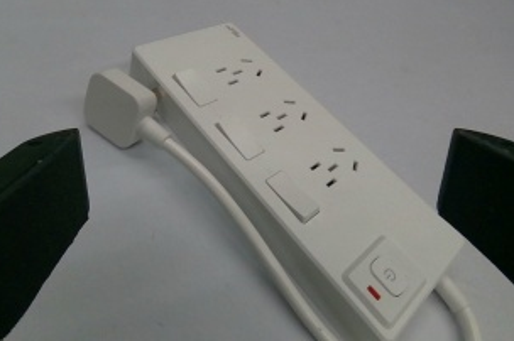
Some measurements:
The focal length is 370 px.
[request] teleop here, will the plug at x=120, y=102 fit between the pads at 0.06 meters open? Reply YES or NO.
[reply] YES
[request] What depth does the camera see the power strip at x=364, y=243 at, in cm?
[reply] 18.4 centimeters
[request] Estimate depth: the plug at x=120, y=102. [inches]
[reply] 7.7 inches
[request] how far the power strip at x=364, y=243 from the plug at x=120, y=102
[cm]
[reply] 14.6 centimeters
